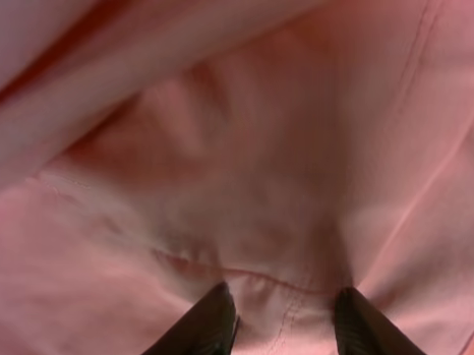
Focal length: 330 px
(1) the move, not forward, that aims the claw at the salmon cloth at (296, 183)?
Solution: right by 0 centimeters and up by 3 centimeters
